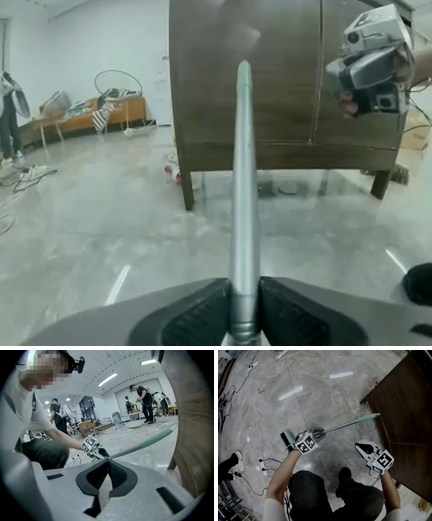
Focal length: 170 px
Comparing how far the cabinet at (205,66) and point (337,214) are from the camera, the farther is point (337,214).
The distance between the lens and point (393,248) is 30.1 cm.
Comparing point (330,131) with point (325,62), the object at greater depth is point (330,131).
Of point (161,35) and point (143,176), nearest the camera position is point (143,176).
Between the cabinet at (205,66) and point (161,35), the distance is 329.7 cm.
Point (391,213) has a depth from the camera of 43.7 cm.
